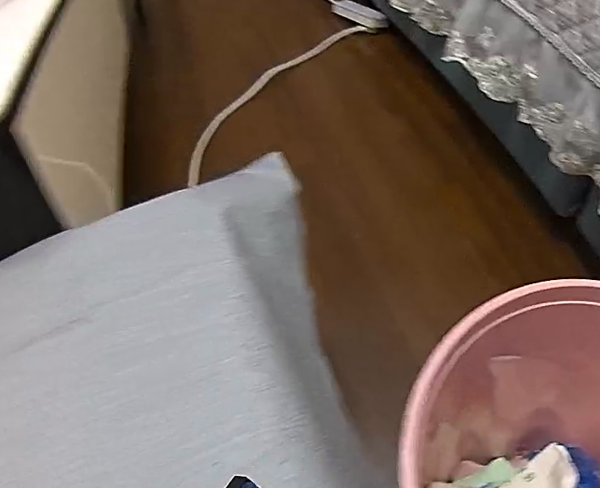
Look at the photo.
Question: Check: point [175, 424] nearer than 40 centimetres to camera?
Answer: yes

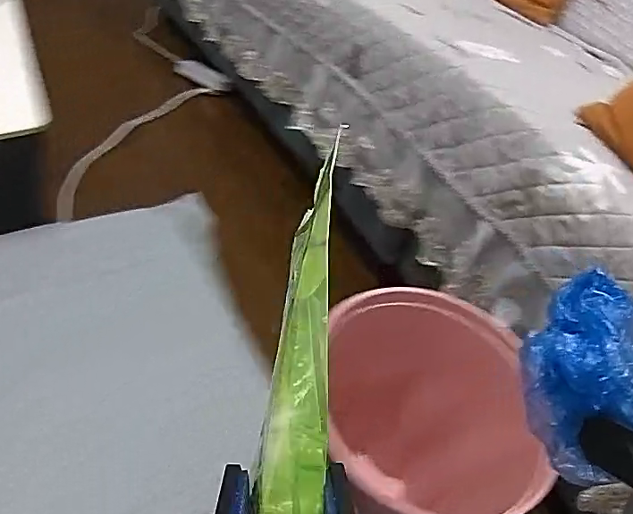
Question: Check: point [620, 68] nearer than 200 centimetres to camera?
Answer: yes

